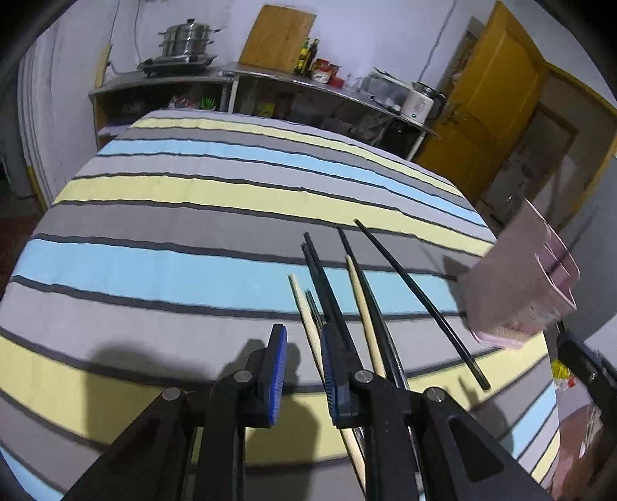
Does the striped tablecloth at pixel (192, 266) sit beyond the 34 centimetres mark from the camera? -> no
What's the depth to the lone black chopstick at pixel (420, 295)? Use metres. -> 0.215
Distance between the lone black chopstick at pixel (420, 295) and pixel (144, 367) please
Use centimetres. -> 23.9
